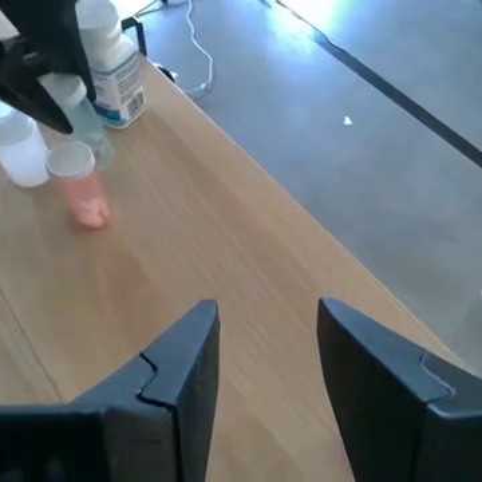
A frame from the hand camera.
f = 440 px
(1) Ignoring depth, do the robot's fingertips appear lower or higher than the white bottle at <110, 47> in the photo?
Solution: lower
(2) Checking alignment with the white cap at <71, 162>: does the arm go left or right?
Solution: left
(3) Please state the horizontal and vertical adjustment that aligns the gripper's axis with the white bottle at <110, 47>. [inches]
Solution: left 3.8 in, then up 3.0 in
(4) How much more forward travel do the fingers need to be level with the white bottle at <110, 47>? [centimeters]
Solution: about 22.3 cm
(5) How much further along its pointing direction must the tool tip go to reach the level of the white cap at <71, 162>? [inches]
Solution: about 6.0 in
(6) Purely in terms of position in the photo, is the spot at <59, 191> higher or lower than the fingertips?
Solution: higher
